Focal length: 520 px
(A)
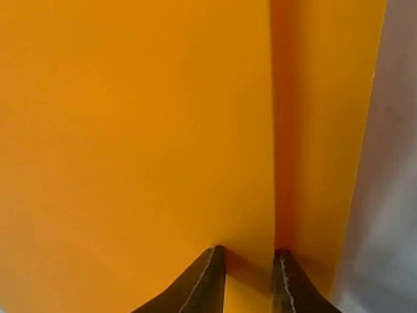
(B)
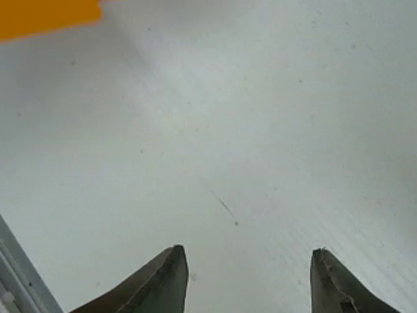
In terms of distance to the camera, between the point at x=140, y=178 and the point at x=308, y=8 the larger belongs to the point at x=140, y=178.
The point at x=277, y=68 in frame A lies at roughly 122 millimetres from the camera.
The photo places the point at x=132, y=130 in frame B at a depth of 382 millimetres.
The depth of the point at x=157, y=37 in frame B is 379 millimetres.
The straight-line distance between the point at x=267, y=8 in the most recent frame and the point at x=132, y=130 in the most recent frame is 127 millimetres.
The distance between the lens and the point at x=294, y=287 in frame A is 109 millimetres.
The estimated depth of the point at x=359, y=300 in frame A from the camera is 142 millimetres.
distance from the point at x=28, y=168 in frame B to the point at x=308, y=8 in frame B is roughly 251 millimetres
